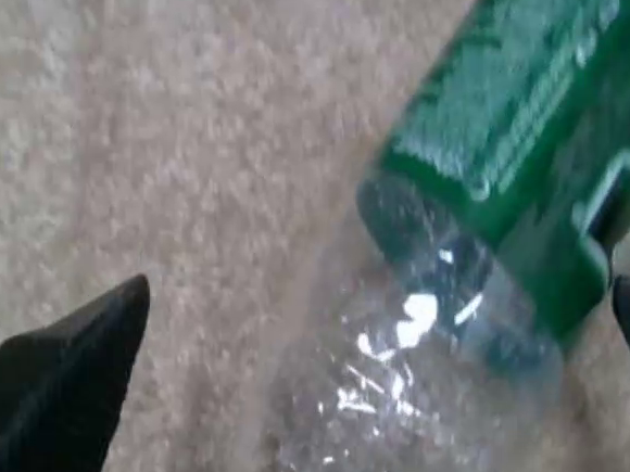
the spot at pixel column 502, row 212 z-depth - 12.3 centimetres
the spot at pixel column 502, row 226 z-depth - 12.2 centimetres
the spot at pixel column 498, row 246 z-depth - 12.2 centimetres
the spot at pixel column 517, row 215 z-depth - 12.3 centimetres
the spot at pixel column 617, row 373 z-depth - 15.9 centimetres
